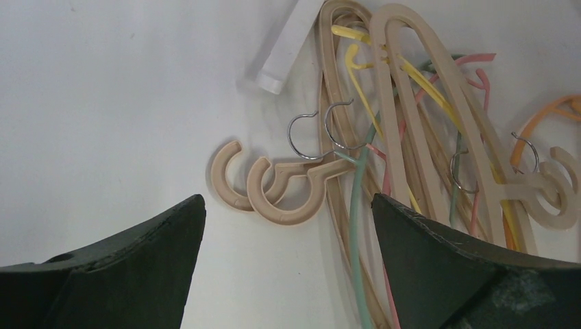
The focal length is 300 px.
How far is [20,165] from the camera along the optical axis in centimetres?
27.2

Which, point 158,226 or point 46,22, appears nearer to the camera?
point 158,226

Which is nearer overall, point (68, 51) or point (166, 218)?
point (166, 218)

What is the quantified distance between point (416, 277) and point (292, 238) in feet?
0.668

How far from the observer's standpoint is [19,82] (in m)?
0.297

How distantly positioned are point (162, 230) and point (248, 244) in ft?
0.635

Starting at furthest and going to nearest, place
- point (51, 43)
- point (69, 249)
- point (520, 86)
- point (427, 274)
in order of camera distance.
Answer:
point (520, 86)
point (51, 43)
point (69, 249)
point (427, 274)

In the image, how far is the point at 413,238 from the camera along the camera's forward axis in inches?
3.90

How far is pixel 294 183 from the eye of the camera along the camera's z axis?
310mm

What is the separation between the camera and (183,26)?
351mm

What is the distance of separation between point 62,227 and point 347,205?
0.886 ft

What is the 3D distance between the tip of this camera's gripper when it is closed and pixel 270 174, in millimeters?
158

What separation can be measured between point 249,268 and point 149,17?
0.310 metres

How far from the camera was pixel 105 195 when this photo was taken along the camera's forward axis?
0.276m

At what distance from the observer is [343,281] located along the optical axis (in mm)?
289

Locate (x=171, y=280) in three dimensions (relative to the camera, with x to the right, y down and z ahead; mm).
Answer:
(-44, 42, 106)

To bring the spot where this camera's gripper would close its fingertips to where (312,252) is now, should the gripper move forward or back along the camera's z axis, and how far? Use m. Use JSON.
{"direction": "forward", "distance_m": 0.143}

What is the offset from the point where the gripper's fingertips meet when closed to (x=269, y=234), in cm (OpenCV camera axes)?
(-2.1, 5.1, 14.2)

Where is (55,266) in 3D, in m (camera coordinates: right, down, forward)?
(-0.052, 0.022, 0.064)

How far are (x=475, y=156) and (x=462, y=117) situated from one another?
0.045 metres

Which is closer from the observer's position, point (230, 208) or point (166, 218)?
point (166, 218)

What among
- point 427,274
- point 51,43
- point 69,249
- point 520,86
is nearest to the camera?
point 427,274

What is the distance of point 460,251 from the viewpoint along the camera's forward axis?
76mm

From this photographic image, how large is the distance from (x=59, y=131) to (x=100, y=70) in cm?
7.7

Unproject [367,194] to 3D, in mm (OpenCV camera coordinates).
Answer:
(81, 31, 316)

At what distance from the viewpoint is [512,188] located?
12.08 inches

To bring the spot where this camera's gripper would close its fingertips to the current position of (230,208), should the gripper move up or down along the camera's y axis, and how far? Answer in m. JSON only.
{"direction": "down", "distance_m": 0.024}
